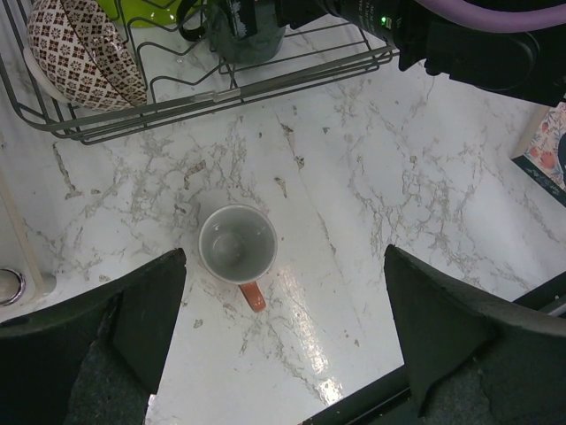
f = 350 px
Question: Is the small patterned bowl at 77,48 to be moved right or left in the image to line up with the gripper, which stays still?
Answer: right

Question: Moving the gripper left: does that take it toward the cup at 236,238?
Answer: Yes

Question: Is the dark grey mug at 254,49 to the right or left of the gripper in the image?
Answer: left

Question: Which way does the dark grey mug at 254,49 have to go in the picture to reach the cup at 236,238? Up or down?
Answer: down

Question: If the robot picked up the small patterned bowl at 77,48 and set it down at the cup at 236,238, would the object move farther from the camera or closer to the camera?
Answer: farther

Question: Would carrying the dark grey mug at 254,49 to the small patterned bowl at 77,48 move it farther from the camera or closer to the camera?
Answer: closer

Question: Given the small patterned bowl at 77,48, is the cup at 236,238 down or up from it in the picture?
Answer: down

